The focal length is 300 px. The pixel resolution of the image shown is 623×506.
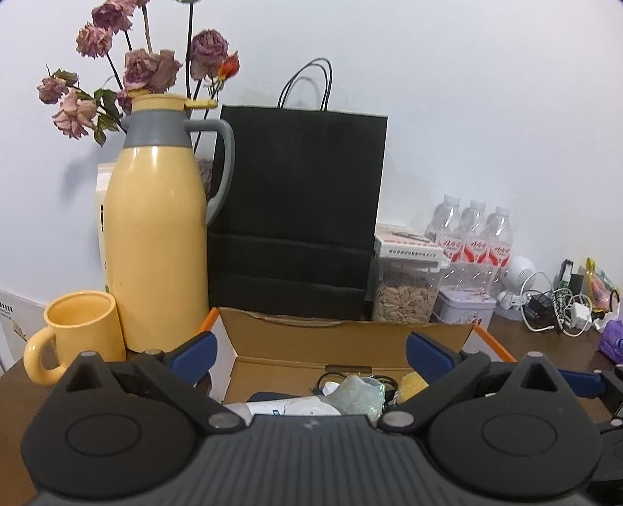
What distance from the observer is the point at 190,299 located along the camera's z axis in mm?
340

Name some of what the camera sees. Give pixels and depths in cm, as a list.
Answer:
- yellow mug (77, 333): 22.5 cm
- open cardboard box (346, 345): 33.8 cm
- black paper bag (298, 210): 43.5 cm
- yellow thermos (155, 250): 29.6 cm

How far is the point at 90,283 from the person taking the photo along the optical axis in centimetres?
58.2

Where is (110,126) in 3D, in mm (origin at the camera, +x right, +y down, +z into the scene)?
(-309, -196, 349)

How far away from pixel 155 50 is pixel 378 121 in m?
0.489

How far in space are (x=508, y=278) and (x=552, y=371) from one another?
576 millimetres

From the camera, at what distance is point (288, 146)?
1.367 ft

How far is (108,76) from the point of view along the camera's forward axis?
458mm

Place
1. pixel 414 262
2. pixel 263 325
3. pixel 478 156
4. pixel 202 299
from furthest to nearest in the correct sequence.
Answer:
1. pixel 478 156
2. pixel 414 262
3. pixel 202 299
4. pixel 263 325

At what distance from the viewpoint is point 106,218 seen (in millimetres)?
285

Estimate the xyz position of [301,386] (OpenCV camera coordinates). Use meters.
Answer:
(-0.012, 0.150, 0.310)

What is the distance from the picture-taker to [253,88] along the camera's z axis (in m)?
0.483

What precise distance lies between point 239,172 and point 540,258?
0.692 meters

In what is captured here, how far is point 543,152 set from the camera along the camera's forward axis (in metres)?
0.501

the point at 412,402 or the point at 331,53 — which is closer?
the point at 412,402

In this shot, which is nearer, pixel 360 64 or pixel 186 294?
pixel 186 294

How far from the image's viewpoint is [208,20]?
0.437m

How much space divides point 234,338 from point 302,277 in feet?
0.519
